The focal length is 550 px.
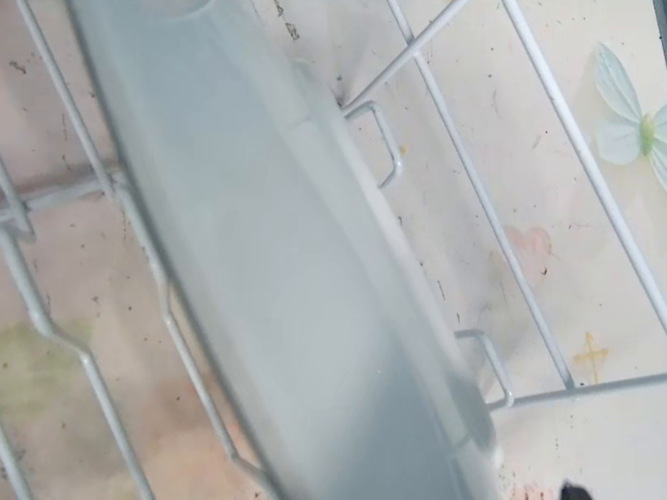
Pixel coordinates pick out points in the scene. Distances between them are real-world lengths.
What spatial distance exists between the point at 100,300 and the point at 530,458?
0.202 metres

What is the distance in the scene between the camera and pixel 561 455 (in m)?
0.274

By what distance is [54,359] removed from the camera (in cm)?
22.7

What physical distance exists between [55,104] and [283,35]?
98mm

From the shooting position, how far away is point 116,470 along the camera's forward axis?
0.225 metres

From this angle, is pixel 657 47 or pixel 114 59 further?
pixel 657 47

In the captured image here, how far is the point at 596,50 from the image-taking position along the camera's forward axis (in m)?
0.342

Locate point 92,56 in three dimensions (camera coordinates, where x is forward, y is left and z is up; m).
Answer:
(0.067, 0.025, 0.020)

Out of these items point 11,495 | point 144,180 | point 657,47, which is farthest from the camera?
point 657,47

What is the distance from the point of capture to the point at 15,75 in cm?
24.0

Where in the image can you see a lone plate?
[264, 200]

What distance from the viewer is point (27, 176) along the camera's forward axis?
235mm

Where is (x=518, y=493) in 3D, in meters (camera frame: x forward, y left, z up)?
(0.265, -0.092, -0.111)

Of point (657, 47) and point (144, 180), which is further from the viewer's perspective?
point (657, 47)

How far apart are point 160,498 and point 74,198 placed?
10.8 cm

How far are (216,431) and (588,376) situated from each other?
0.191 meters

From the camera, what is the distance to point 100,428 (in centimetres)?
22.6

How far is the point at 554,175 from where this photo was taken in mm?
311
